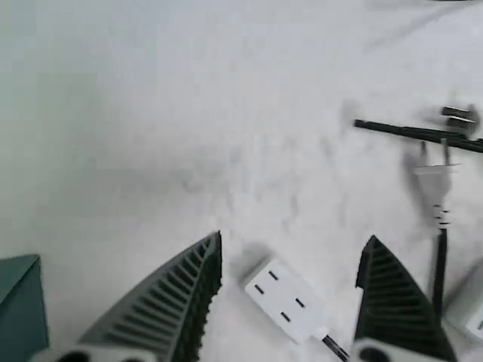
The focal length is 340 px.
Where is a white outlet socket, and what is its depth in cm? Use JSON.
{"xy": [287, 302], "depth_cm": 21.5}
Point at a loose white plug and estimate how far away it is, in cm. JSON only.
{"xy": [436, 177], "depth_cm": 21.6}
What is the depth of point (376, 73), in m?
0.23
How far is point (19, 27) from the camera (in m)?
0.28
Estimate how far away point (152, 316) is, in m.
0.09
